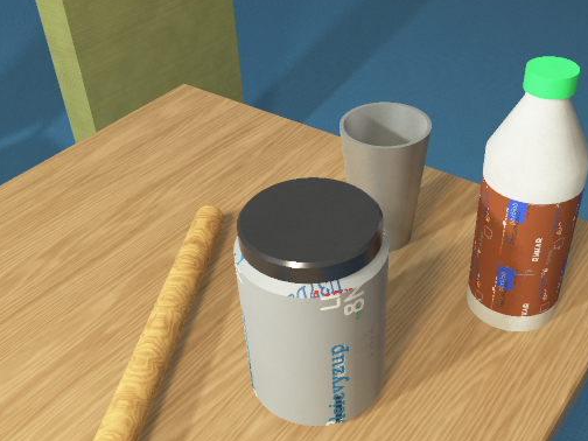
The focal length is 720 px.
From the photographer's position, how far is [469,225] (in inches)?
23.81

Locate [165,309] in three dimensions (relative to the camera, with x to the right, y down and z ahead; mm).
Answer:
(-91, 63, 507)

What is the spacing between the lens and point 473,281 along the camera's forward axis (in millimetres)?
513

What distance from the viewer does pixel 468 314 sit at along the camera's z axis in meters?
0.523

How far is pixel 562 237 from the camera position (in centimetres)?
46.0

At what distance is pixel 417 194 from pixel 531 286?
0.120 metres

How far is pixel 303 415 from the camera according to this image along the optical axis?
441mm

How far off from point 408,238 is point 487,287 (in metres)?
0.104

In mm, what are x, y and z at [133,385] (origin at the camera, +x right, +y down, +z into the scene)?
(-102, 105, 454)

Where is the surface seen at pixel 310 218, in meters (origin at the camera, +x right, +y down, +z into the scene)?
(0.009, -0.001, 0.401)

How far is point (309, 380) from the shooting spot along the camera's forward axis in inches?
16.53

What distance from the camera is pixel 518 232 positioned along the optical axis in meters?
0.456

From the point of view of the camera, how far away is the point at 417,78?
2826mm

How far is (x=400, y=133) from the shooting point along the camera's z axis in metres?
0.571
